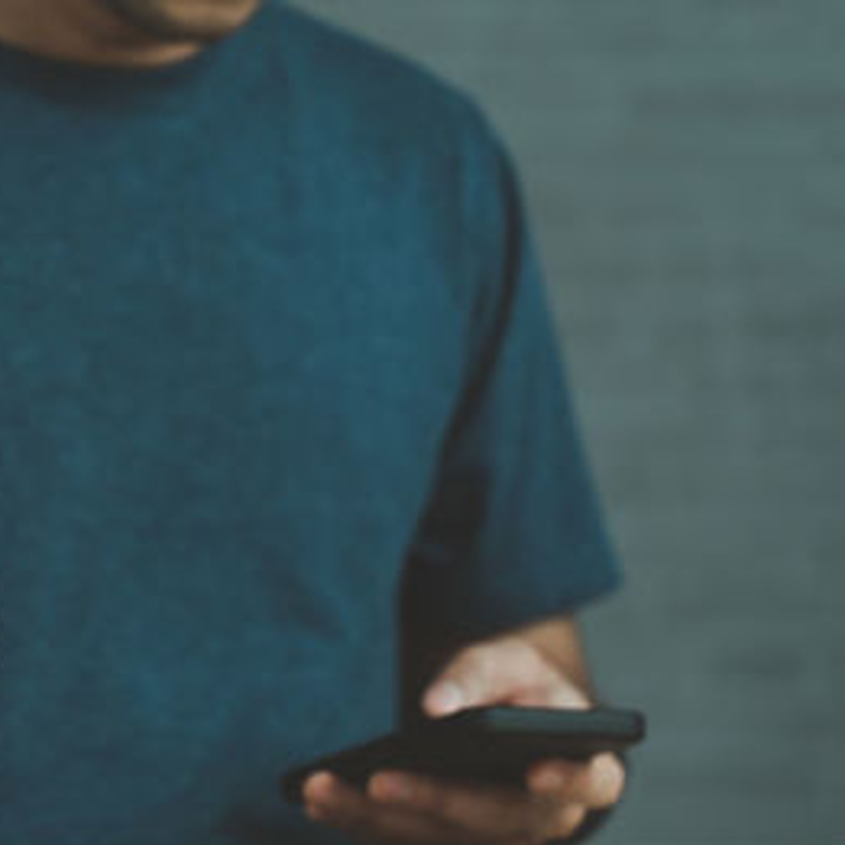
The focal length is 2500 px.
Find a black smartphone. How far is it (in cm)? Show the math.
Position in the image: (480, 746)
Edge pixels: (283, 778), (642, 723)
Span in pixels = √((642 − 283)² + (778 − 723)²) = 363 px
Physical span ≈ 14.0 cm
Depth = focal length × physical span / span in pixels = 2500 × 14.0 / 363 = 96.4 cm
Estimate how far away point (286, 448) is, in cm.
126.0
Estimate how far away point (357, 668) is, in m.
1.277
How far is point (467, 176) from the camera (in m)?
1.377
